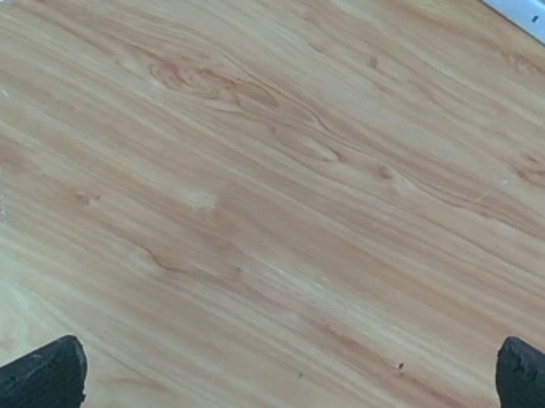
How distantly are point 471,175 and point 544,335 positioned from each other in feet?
0.369

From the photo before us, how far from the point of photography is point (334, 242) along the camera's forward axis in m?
0.409

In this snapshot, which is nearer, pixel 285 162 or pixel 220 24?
pixel 285 162

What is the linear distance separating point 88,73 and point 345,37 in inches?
6.70

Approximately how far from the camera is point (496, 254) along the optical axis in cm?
42.1

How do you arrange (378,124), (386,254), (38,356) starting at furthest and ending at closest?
(378,124) → (386,254) → (38,356)

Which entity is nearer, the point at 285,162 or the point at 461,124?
the point at 285,162

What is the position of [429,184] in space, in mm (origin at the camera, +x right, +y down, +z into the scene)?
(101, -12, 435)

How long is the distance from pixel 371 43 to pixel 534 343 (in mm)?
226

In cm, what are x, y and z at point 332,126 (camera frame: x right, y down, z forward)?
(4.0, -4.9, 44.2)

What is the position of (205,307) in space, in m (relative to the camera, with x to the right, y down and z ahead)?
(-0.037, 0.058, 0.382)

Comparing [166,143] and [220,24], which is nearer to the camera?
[166,143]

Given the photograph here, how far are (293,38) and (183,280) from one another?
0.601 ft

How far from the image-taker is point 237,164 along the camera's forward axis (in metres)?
0.421

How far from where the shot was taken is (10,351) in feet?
1.173

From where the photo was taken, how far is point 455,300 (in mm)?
404

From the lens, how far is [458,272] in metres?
0.413

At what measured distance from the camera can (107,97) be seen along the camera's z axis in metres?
0.428

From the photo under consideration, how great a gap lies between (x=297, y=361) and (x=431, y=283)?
9.6 centimetres

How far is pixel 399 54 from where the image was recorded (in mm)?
473

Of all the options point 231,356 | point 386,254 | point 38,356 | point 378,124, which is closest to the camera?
point 38,356

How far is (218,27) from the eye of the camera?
0.460 metres

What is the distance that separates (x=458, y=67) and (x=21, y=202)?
0.298 meters
